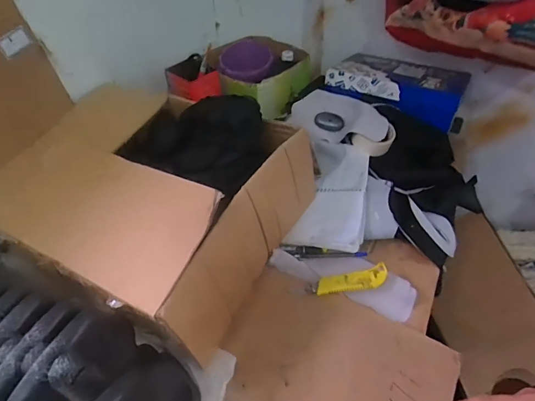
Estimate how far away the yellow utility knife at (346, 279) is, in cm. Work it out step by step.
Opposite edges: (307, 292), (388, 271)
Physical size across the view: about 15.0 cm
Size in the image = sqrt((388 - 307)^2 + (292 - 271)^2) = 84 px
Focal length: about 380 px
Distance from the camera = focal length * physical size / size in the image = 380 * 15.0 / 84 = 67.9 cm
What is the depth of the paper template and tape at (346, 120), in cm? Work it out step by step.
Opposite edges: (292, 105), (395, 137)
Physical size across the view: about 26.5 cm
Size in the image = sqrt((395 - 292)^2 + (137 - 105)^2) = 108 px
Distance from the camera = focal length * physical size / size in the image = 380 * 26.5 / 108 = 93.2 cm
